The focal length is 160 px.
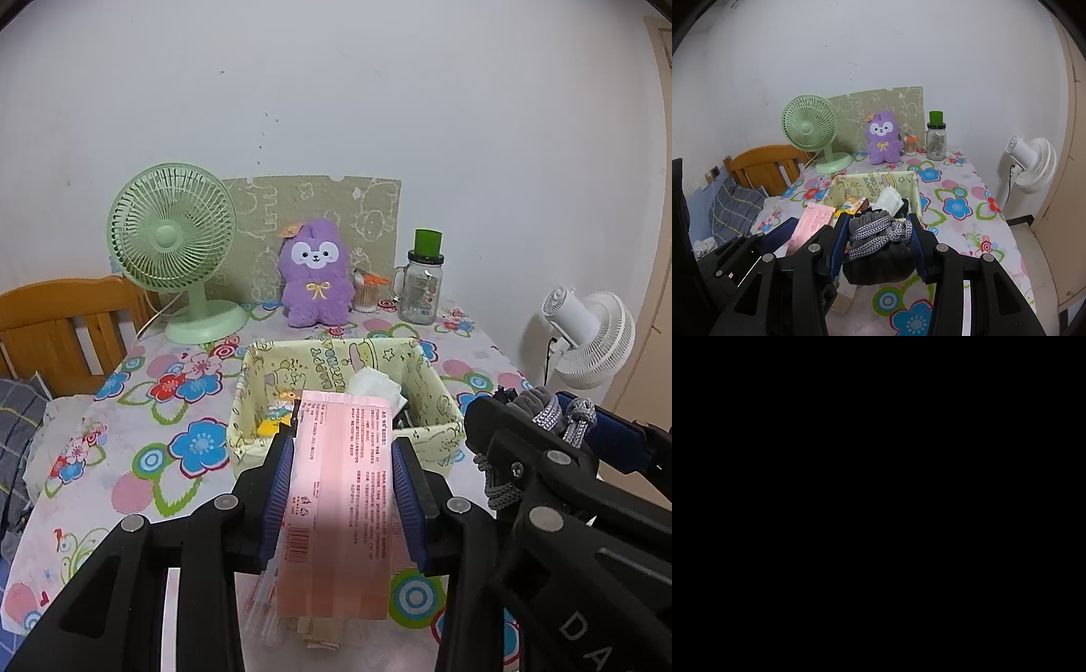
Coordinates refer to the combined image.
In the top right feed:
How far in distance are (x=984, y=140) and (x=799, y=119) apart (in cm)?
81.1

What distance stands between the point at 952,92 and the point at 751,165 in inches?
49.84

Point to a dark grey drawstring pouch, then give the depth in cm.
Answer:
(879, 263), 8.7 cm

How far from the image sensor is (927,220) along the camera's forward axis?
1.161 ft

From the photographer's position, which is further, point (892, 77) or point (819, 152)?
point (819, 152)

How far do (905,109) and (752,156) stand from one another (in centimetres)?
98.1

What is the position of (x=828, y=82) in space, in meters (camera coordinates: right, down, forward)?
(-0.218, -0.422, 0.594)

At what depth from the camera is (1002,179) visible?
0.734 m

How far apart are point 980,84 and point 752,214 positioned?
4.566 ft

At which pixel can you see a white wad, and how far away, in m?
[888, 199], 0.336 m

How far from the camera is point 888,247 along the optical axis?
0.090 meters

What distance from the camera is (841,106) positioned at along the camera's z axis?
654mm

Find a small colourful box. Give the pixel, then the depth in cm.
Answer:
(853, 204), 35.5 cm

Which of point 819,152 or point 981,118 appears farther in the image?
point 819,152

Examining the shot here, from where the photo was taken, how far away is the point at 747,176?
961 millimetres

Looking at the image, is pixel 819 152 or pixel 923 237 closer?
pixel 923 237

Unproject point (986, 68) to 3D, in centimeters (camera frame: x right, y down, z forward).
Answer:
(48.6, -48.6, 45.9)

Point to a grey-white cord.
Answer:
[872,247]

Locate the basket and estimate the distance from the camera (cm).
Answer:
[915, 191], 29.9 cm

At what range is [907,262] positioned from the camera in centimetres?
8.9

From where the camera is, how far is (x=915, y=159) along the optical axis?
2.050 feet

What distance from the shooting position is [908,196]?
1.274 feet
